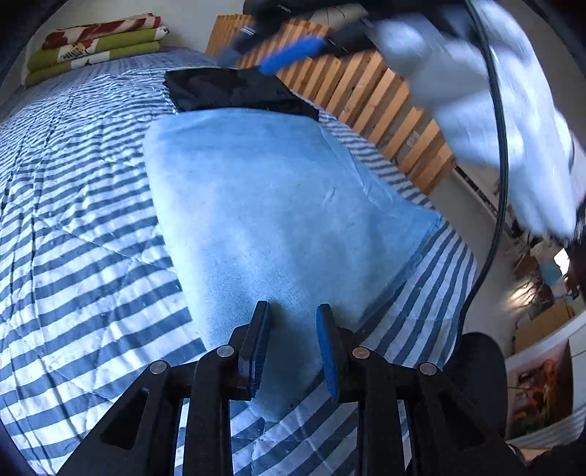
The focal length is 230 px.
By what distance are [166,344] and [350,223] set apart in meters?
0.160

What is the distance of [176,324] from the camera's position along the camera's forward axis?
0.114 m

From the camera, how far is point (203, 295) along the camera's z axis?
0.119m

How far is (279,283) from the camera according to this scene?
0.133 meters

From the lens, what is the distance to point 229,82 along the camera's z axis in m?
0.300

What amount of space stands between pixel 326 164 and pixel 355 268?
0.393 feet

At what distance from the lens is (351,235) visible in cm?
17.3

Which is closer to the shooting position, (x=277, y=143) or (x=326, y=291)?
(x=326, y=291)

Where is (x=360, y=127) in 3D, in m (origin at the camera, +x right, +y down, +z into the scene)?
(0.163, -0.288, 0.478)

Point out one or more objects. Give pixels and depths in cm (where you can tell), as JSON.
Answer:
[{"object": "blue-and-white striped quilted cover", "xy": [84, 234]}, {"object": "slatted light-wood bed rail", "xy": [370, 91], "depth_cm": 42.7}, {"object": "folded black garment", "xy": [234, 89], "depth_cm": 27.8}, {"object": "folded light blue pants", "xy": [278, 204], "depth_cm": 16.7}]

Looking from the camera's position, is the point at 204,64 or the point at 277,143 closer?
the point at 277,143

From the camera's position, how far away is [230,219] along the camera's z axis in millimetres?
146

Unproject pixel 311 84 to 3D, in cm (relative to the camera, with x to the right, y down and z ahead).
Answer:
(5.2, -46.9, 53.0)

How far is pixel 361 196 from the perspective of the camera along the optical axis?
0.696 ft

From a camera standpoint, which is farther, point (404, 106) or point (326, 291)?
point (404, 106)

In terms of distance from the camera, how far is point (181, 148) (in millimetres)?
170

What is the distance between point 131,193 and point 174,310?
11.2 cm

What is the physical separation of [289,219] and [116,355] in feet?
0.480
